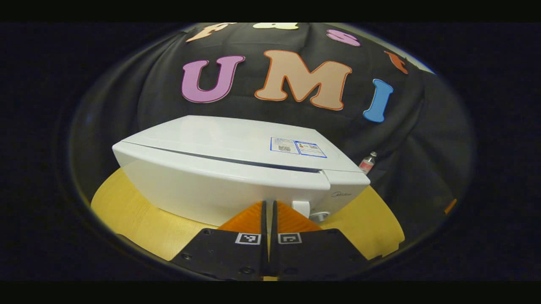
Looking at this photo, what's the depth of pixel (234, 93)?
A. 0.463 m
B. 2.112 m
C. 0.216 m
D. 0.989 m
A.
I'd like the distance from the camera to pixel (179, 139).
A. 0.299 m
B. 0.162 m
B.
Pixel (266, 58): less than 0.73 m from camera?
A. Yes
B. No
A.
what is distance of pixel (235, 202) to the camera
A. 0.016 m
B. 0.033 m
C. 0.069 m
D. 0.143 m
D.
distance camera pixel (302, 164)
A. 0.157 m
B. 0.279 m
A.
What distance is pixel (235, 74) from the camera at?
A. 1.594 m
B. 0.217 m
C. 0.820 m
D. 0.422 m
D.
